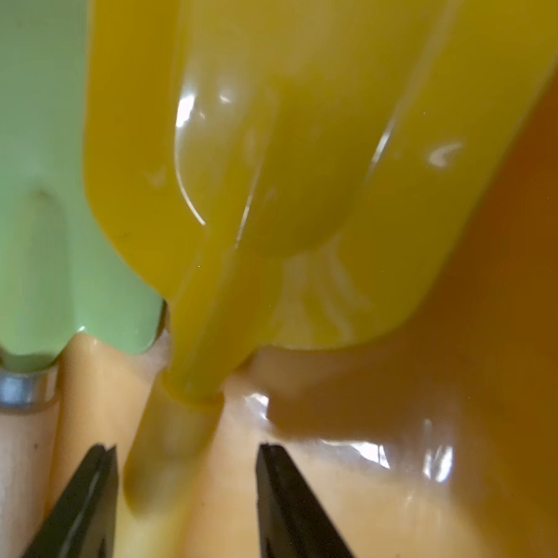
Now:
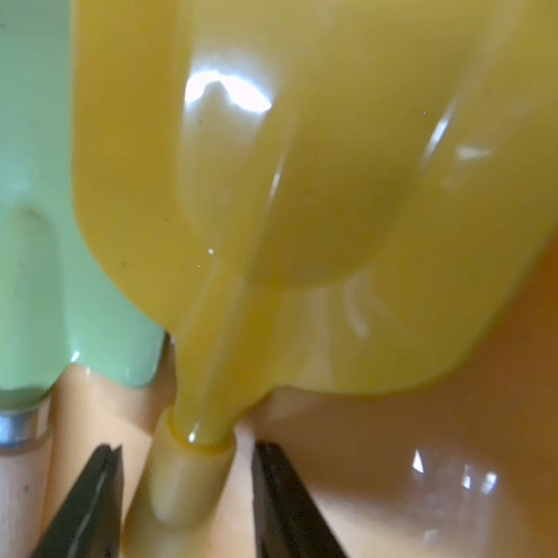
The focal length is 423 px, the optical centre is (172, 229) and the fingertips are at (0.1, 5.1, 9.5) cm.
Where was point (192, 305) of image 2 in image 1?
[186, 273]
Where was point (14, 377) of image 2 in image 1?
[26, 345]
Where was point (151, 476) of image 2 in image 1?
[149, 423]
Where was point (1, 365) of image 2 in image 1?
[14, 334]
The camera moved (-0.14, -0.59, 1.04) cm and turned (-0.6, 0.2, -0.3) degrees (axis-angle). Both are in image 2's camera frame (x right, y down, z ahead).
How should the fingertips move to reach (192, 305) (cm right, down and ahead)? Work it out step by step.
In image 1: (186, 273)
Lens distortion: small
Corrected for the turn = (186, 273) rotated by (0.6, -0.2, 0.3) degrees = (184, 269)
Shift in y = 269 - 305 = -36 px
Pixels from centre = 269 - 229 = 40 px
Depth = (focal length * move down - pixels from centre * move ahead) / shift = (423 * (-0.59) - 40 * 1.04) / (-36) = (-249.57 - 41.6) / (-36) = -291.17 / (-36) = 8.1 cm
Right of the camera = (x - centre x) * depth / focal length = (192 - 172) * 8.1 / 423 = 0.4 cm
Down from the camera = (y - centre y) * depth / focal length = (305 - 229) * 8.1 / 423 = 1.5 cm
Offset = (right, down, depth) - fingertips = (0.4, 1.5, 8.1) - (0.1, 5.1, 9.5) = (0.3, -3.6, -1.4) cm
Between the fingers? no
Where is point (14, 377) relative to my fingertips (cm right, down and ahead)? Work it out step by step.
In image 1: (26, 345)
Lens distortion: small
Corrected for the turn = (26, 345) rotated by (0.6, -0.2, 0.3) degrees = (24, 340)
Shift in y = 340 - 377 = -37 px
Pixels from centre = 340 - 229 = 111 px
Depth = (focal length * move down - pixels from centre * move ahead) / shift = (423 * (-0.59) - 111 * 1.04) / (-37) = (-249.57 - 115.44) / (-37) = -365.01 / (-37) = 9.9 cm
Right of the camera ~ -3.7 cm
Down from the camera ~ 3.2 cm
Offset = (right, down, depth) - fingertips = (-3.7, 3.2, 9.9) - (0.1, 5.1, 9.5) = (-3.8, -1.9, 0.4) cm
Between the fingers? maybe
